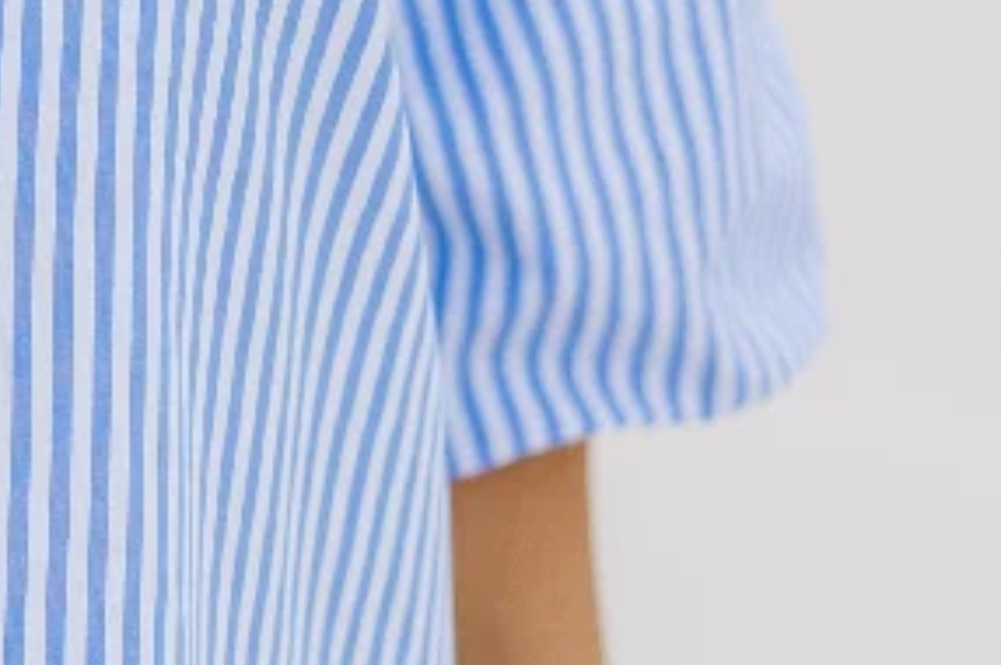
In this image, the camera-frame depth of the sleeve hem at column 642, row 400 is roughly 0.95 m.
